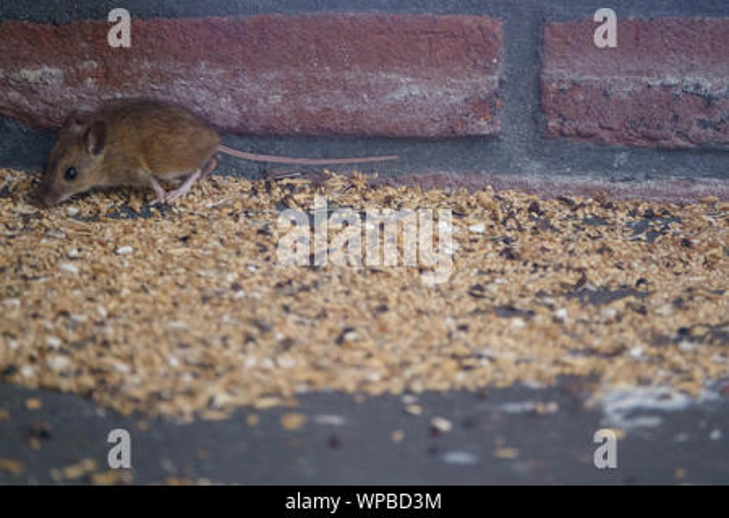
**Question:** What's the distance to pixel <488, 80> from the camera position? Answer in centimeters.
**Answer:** 51.8 cm

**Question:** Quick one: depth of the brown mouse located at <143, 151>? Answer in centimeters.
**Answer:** 54.4 cm

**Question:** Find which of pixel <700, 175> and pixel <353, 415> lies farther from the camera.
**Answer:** Pixel <700, 175>

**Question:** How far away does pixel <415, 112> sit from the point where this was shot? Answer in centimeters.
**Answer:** 52.4 cm

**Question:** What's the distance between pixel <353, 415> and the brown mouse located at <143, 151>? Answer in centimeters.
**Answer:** 22.4 cm

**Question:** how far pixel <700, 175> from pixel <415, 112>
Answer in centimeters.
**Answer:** 13.1 cm

